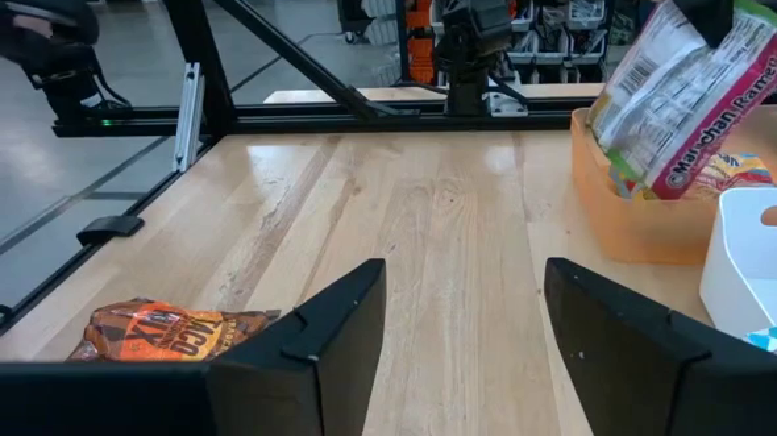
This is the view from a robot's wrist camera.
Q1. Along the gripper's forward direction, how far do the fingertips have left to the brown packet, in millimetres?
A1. 147 millimetres.

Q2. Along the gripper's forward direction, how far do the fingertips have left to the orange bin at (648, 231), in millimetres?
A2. 209 millimetres.

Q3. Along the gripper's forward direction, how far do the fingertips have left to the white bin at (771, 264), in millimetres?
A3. 185 millimetres.

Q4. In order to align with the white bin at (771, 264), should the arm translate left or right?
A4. Right.

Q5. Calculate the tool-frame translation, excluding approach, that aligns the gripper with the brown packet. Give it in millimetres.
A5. Left 208 millimetres, down 131 millimetres.

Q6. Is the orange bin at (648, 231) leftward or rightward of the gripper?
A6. Right.

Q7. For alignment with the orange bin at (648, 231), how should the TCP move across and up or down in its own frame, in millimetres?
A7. Right 166 millimetres, down 84 millimetres.

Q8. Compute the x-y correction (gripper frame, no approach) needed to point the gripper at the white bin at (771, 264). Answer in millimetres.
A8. Right 250 millimetres, down 101 millimetres.

